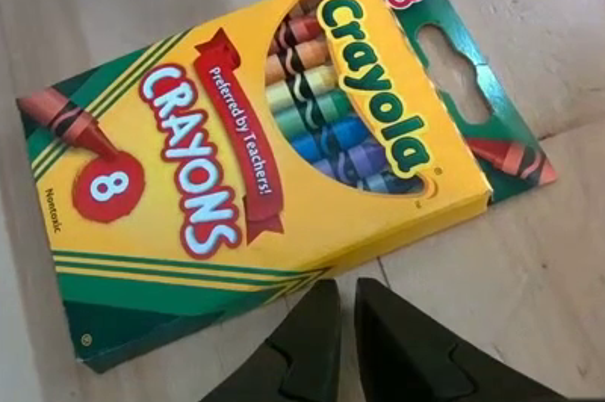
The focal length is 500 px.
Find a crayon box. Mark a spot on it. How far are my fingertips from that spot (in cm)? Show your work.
Where the fingertips would meet: at (357, 308), depth: about 10.9 cm
Crayon box: at (257, 151), depth: about 11.2 cm
Ahead = object depth - fingertip depth = 11.2 - 10.9 = 0.3 cm
Right of the fingertips: about -2.2 cm
Down from the fingertips: about -3.5 cm
Total distance = sqrt(ahead^2 + right^2 + down^2) = sqrt(0.3^2 + (-2.2)^2 + (-3.5)^2) = 4.1 cm
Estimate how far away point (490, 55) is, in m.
0.123
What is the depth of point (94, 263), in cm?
11.0
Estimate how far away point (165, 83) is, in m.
0.121
